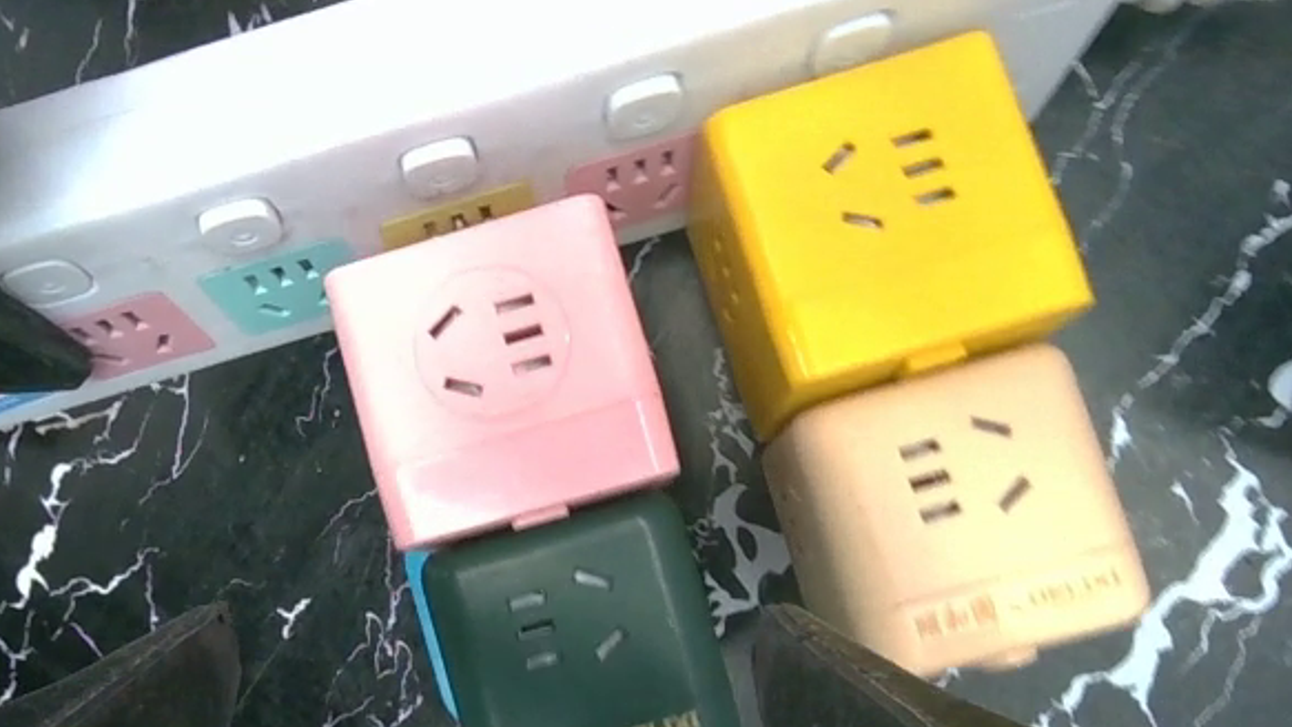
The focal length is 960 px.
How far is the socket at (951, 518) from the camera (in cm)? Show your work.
Physical size ~ 5.9 cm
Edges: (906, 382), (1000, 666)
Size in the image = sqrt((1000 - 906)**2 + (666 - 382)**2) = 299 px
Distance = focal length * physical size / size in the image = 960 * 5.9 / 299 = 18.9 cm
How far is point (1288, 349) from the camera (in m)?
0.234
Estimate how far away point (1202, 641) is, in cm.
24.4
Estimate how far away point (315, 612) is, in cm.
31.5
